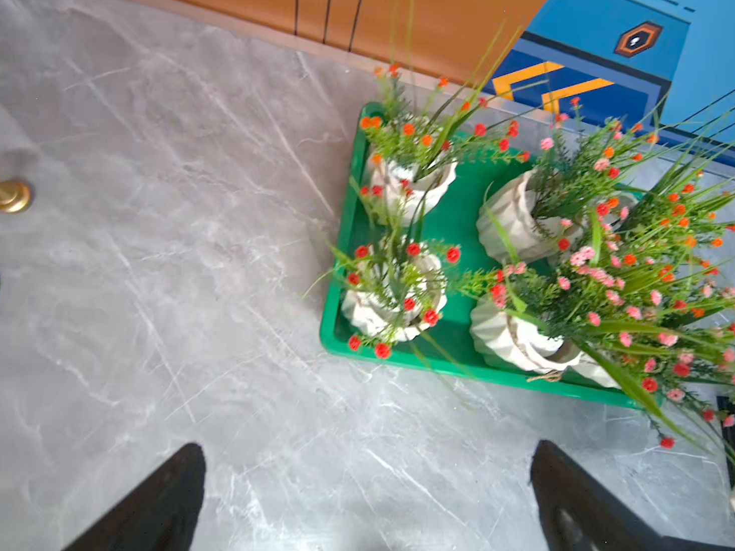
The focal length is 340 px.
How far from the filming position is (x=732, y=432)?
0.440 meters

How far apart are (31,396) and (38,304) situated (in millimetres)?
74

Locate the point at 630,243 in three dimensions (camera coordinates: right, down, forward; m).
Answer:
(0.223, -0.026, 0.283)

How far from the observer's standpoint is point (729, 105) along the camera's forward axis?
0.482 meters

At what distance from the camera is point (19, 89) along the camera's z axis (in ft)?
1.105

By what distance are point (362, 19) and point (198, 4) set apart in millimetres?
207

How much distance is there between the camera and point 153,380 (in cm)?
31.1

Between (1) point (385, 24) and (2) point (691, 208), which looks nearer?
(2) point (691, 208)

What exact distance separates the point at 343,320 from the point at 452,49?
0.369 metres

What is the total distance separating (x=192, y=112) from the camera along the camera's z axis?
0.372 m

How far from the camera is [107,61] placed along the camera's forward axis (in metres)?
0.363

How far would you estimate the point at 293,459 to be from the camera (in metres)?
0.323

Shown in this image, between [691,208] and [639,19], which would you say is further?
[639,19]

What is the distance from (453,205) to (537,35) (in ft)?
0.731

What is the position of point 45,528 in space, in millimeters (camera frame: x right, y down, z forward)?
(-255, 188, 273)

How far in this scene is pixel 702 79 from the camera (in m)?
0.447

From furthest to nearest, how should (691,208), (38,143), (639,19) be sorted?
(639,19) > (38,143) > (691,208)

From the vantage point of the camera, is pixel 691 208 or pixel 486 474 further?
pixel 486 474

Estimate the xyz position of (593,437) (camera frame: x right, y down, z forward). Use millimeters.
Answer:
(269, 180, 399)

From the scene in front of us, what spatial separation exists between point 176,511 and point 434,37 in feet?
1.660

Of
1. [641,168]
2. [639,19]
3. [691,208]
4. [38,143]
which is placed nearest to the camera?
[691,208]

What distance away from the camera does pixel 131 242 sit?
331 mm

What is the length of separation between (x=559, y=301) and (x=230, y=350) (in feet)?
1.000
